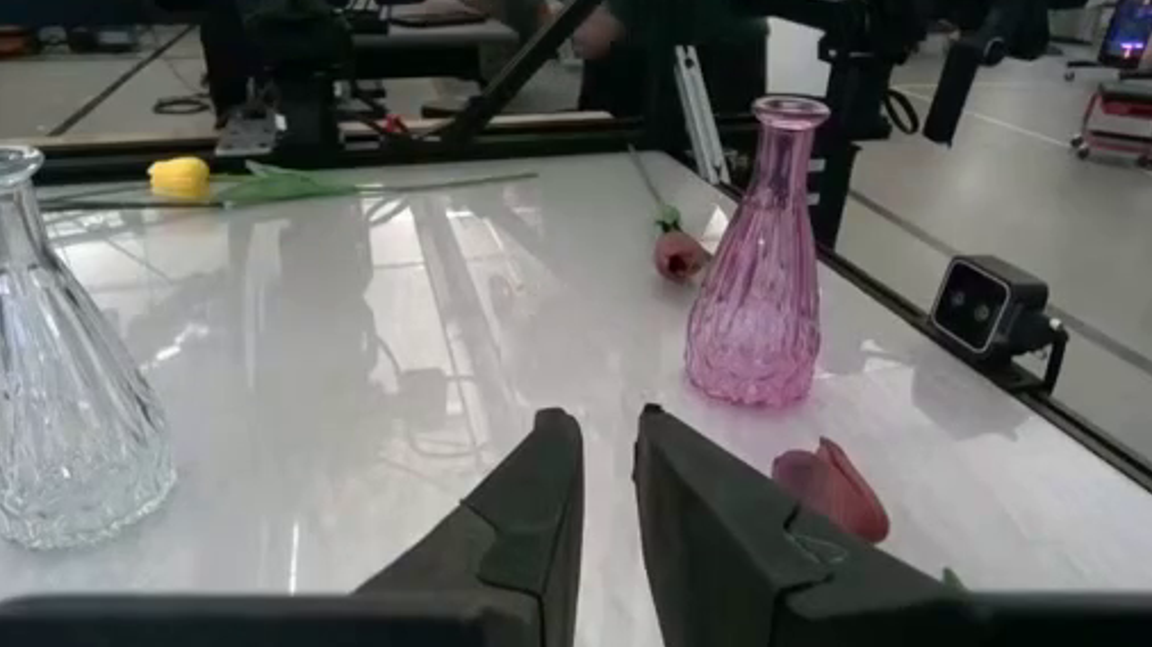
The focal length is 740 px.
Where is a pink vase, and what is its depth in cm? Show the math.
Location: (752, 349)
Endpoints: (750, 404), (762, 99)
Size in the image = √((762 - 750)² + (404 - 99)²) = 305 px
True size ≈ 14.9 cm
Depth = focal length × true size / size in the image = 740 × 14.9 / 305 = 36.2 cm
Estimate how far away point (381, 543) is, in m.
0.295
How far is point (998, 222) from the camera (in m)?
3.179
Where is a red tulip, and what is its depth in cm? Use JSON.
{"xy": [818, 474], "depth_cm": 28.1}
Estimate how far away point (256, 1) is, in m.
0.470
